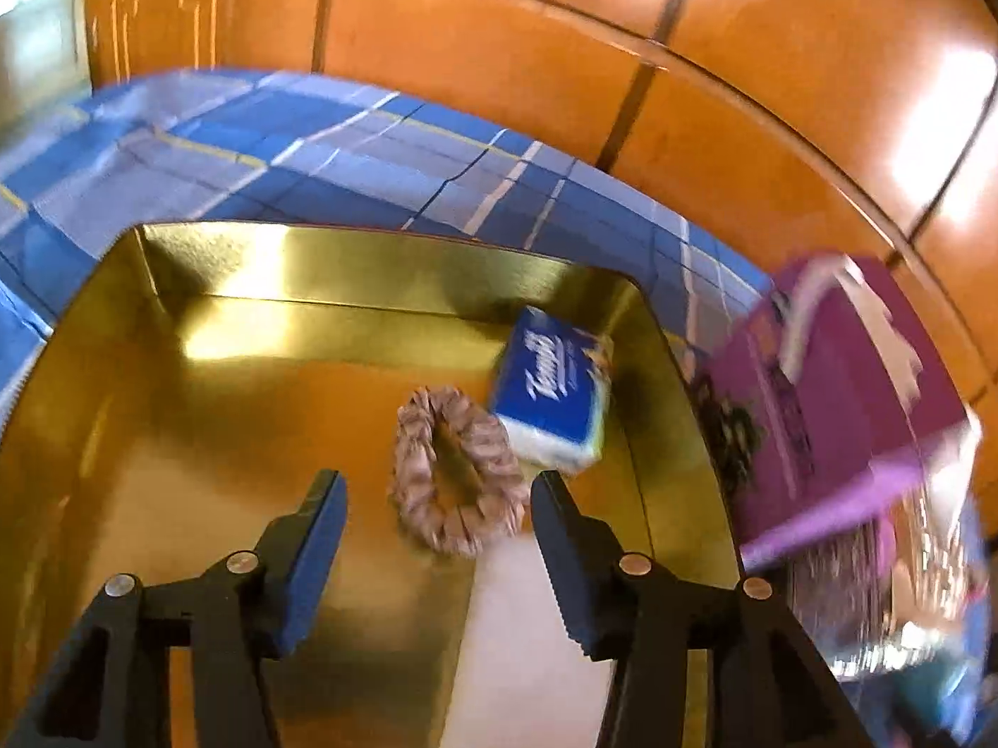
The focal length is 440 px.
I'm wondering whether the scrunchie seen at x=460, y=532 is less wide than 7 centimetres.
Yes
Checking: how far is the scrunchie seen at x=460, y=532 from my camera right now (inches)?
5.8
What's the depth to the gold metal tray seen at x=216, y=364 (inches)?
7.7
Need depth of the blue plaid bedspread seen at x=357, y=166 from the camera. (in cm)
31.8
